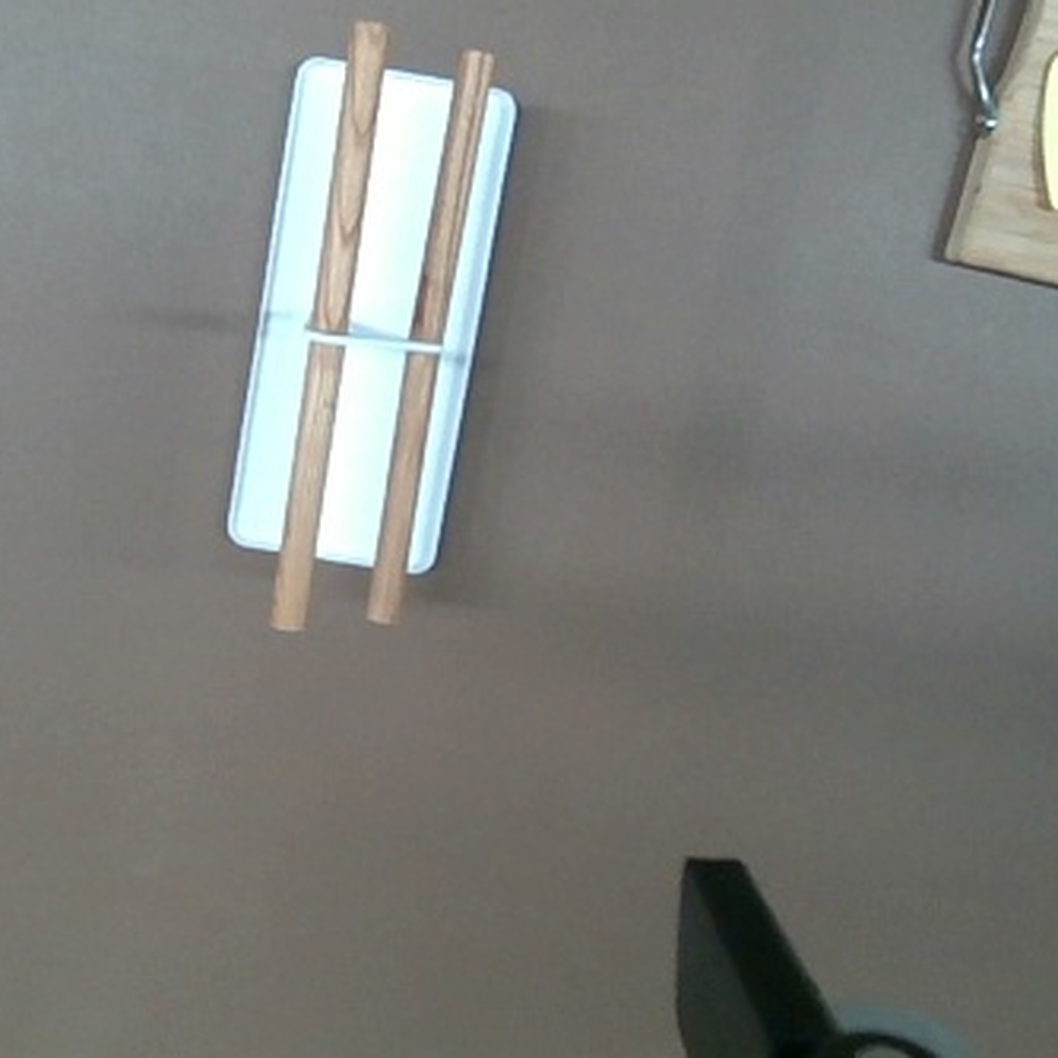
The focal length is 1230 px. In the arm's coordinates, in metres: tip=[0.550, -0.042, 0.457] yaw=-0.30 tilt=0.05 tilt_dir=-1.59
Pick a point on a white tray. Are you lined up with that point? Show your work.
White tray: at (388, 235)
Spot straight below the gripper: (362, 479)
Error right in the picture ≈ 0.015 m
Error up in the picture ≈ 0.110 m
Picture right, in the arm's axes = (cos(yaw), sin(yaw)) = (cos(-0.30), sin(-0.30)) = (0.955, -0.296)
Picture up, in the arm's axes = (-sin(yaw), cos(yaw)) = (0.296, 0.955)
Move = error right · picture right + error up · picture up = 0.015 · (0.955, -0.296) + 0.110 · (0.296, 0.955) = (0.047, 0.101) m
Target = tip + move = (0.550, -0.042) + (0.047, 0.101) = (0.597, 0.059) m
Distance to move = √(0.047² + 0.101²) = 0.111 m
Lined up (within 0.02 m)? 0.111 ≥ 0.02, so no
